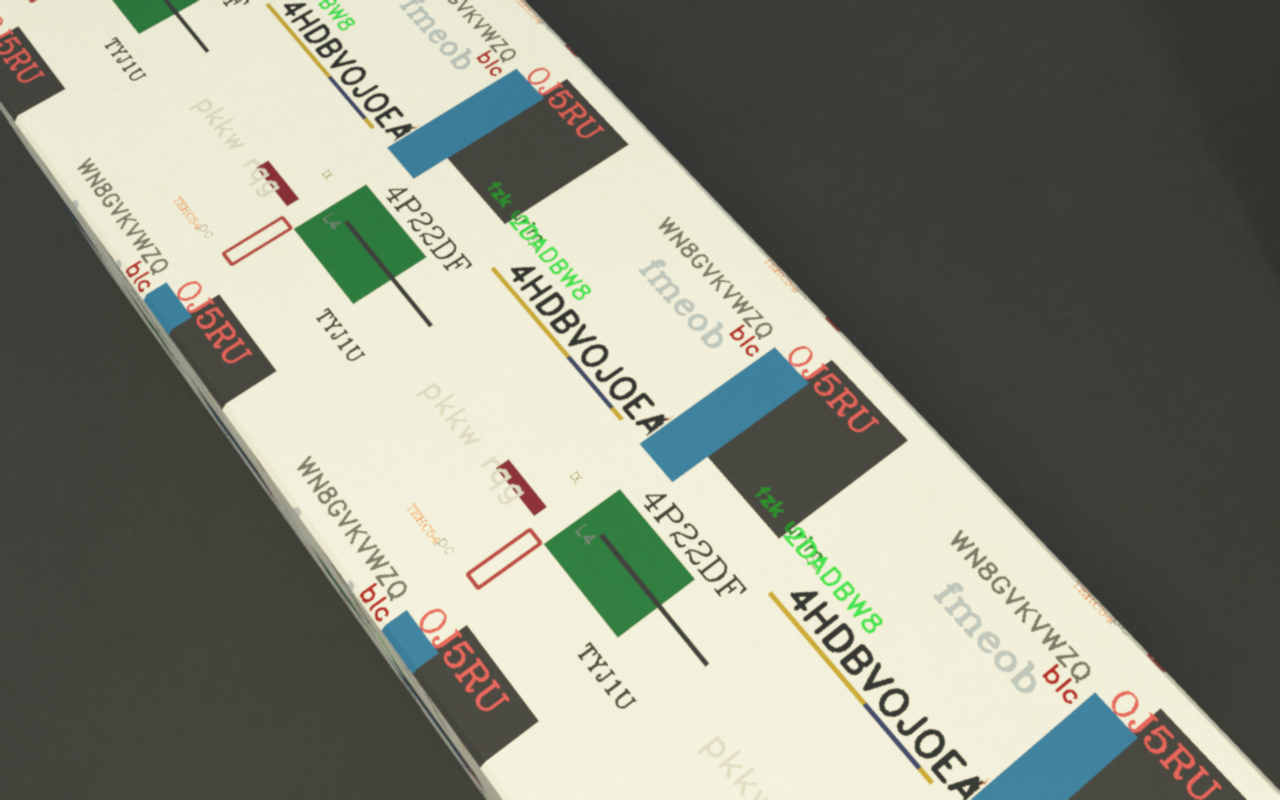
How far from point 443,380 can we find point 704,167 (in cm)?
11.9

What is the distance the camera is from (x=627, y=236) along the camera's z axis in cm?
19.5

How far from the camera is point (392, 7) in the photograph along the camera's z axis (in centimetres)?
21.2

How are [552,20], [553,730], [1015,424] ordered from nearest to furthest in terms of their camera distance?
[553,730] < [1015,424] < [552,20]

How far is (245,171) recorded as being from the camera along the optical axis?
200 millimetres

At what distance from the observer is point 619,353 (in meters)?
0.19

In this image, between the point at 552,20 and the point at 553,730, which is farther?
the point at 552,20

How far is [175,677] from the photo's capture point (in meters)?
0.24

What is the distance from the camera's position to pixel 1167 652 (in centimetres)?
24.5

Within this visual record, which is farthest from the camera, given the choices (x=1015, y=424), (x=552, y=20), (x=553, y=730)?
(x=552, y=20)

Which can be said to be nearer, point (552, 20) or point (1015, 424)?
point (1015, 424)

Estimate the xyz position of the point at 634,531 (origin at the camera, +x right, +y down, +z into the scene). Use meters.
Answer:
(-0.001, 0.016, 0.176)

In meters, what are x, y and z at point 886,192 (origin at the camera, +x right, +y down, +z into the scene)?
(0.049, -0.041, 0.286)

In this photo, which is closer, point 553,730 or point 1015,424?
point 553,730

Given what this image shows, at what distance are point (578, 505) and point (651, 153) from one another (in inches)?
2.11

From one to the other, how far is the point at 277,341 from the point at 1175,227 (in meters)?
0.18

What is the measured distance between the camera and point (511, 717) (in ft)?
0.55

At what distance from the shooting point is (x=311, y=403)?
0.604 feet

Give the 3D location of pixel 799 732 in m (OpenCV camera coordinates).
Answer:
(0.018, 0.038, 0.165)

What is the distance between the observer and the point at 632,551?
17.5cm

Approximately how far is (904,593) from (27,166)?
207 millimetres

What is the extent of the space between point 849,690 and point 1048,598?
27mm

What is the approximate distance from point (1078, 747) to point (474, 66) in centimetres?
12.3
